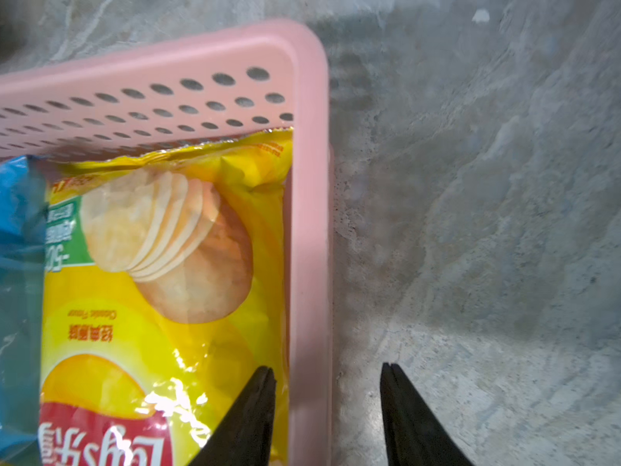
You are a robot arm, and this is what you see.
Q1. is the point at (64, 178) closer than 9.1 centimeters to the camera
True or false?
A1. False.

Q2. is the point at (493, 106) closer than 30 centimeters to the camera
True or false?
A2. True.

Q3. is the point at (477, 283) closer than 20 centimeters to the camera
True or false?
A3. True.

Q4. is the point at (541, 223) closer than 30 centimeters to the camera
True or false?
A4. True.

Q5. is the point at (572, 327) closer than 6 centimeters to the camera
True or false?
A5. False.

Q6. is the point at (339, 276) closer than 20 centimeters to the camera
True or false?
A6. True.

